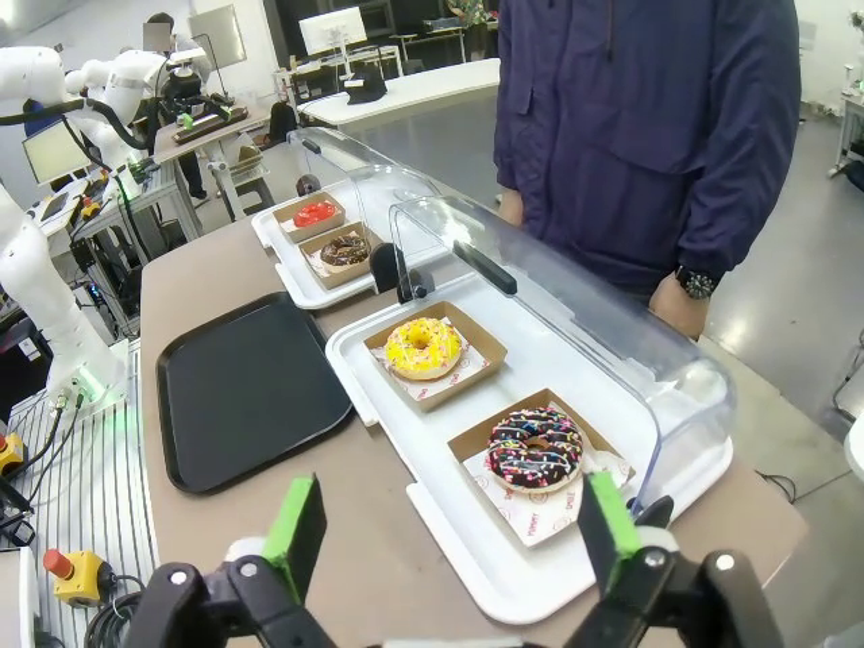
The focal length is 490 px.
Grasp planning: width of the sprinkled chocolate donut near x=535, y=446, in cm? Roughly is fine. It measures about 9cm.
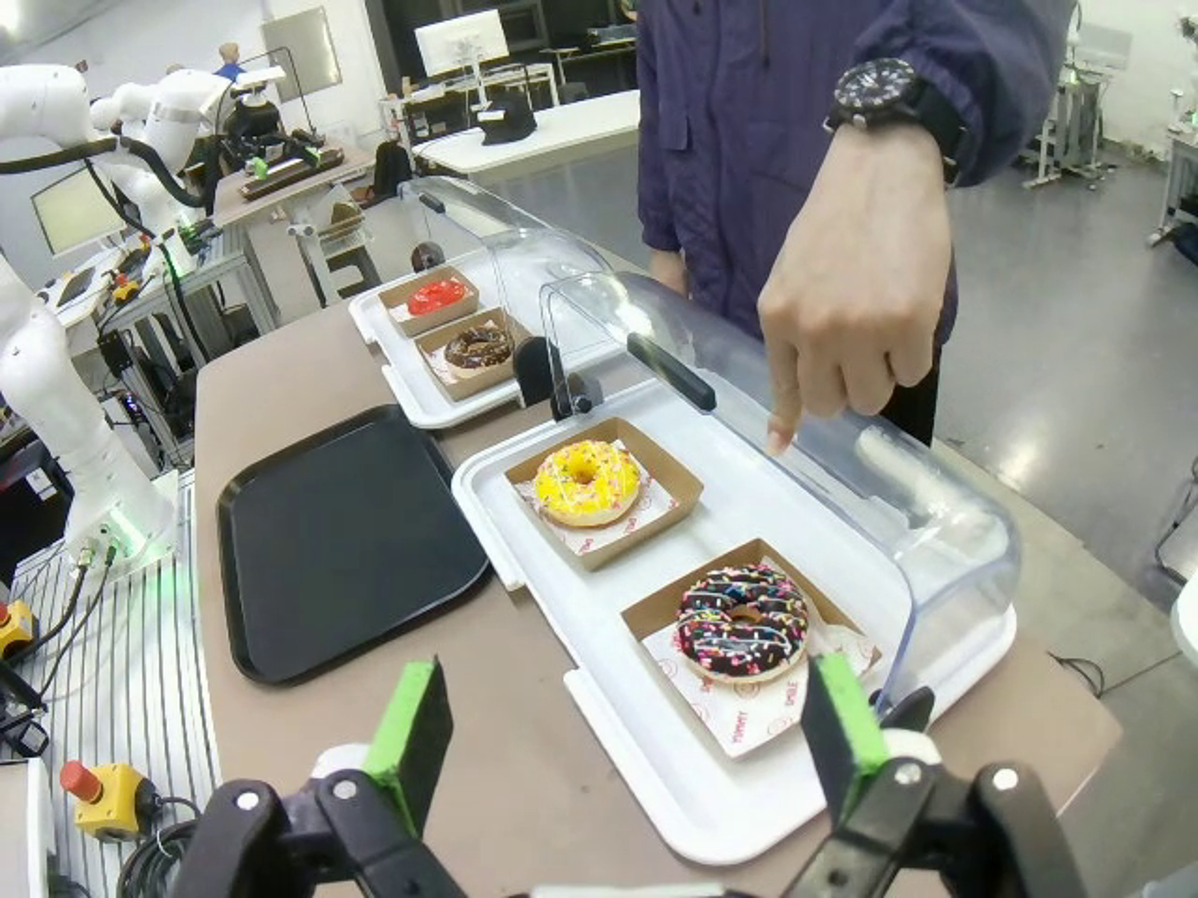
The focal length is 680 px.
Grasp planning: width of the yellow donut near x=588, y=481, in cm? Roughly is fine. It measures about 9cm.
